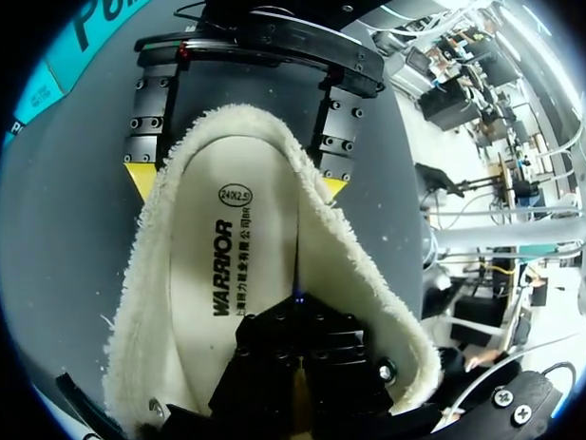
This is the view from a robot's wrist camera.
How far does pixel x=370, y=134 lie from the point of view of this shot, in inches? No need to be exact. The depth is 7 inches.
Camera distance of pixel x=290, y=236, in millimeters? 111 millimeters, roughly.
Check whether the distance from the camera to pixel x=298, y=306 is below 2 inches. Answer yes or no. No
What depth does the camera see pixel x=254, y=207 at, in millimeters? Estimated at 106 millimeters.
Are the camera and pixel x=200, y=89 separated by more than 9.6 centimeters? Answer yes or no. Yes
